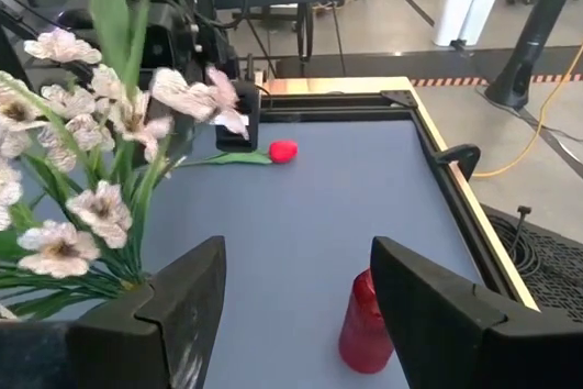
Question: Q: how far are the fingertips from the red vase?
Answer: It measures 0.256 metres.

